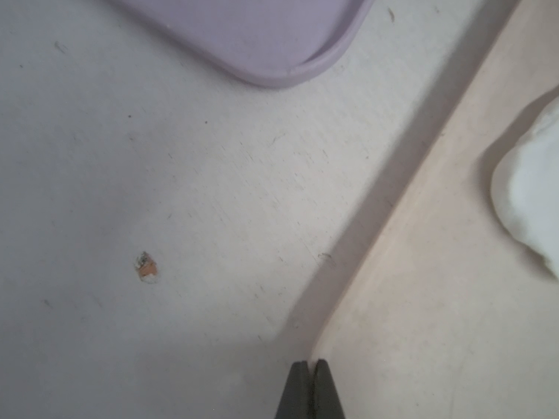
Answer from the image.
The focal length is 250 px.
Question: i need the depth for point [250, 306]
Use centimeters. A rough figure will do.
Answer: 10 cm

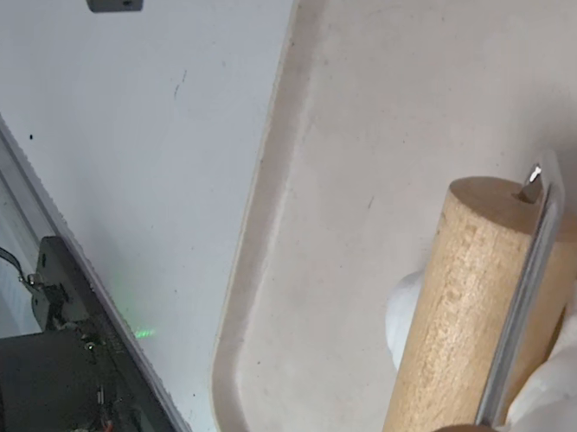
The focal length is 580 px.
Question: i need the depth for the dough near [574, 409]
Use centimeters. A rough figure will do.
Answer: 13 cm

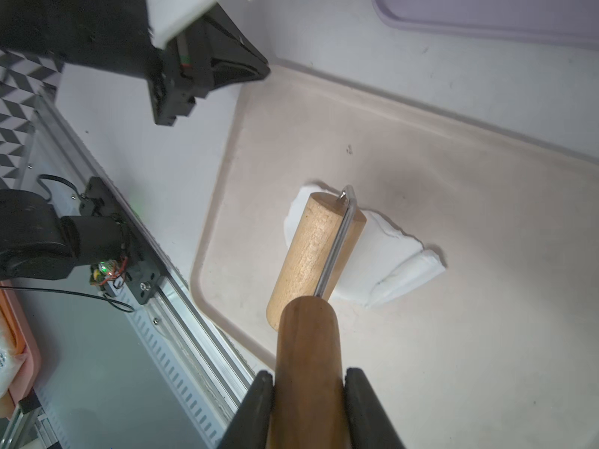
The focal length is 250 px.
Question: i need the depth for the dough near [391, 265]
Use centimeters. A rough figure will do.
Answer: 23 cm

